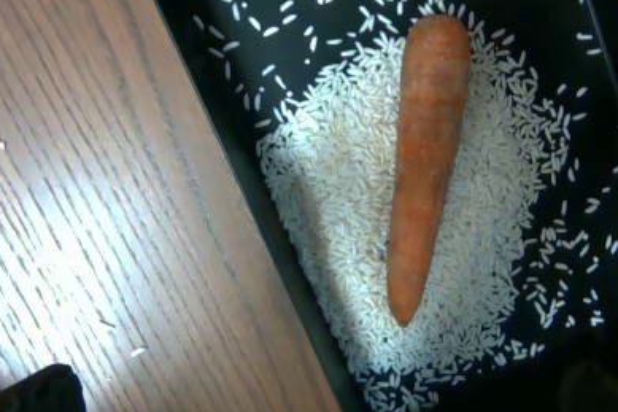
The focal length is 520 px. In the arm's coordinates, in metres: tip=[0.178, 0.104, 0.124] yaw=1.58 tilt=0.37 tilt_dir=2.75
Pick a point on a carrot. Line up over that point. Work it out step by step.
Carrot: pixel (437, 53)
Going straight down, the gripper lands at: (272, 252)
Error right in the picture ≈ 0.063 m
Error up in the picture ≈ 0.081 m
Picture right, in the arm's axes = (cos(yaw), sin(yaw)) = (cos(1.58), sin(1.58)) = (-0.009, 1.000)
Picture up, in the arm's axes = (-sin(yaw), cos(yaw)) = (-1.000, -0.009)
Move = error right × picture right + error up × picture up = 0.063 × (-0.009, 1.000) + 0.081 × (-1.000, -0.009) = (-0.082, 0.062) m
Target = tip + move = (0.178, 0.104) + (-0.082, 0.062) = (0.096, 0.166) m
Length of the move = √((-0.082)² + 0.062²) = 0.103 m
Lined up already (within 0.02 m)? 0.103 ≥ 0.02, so no
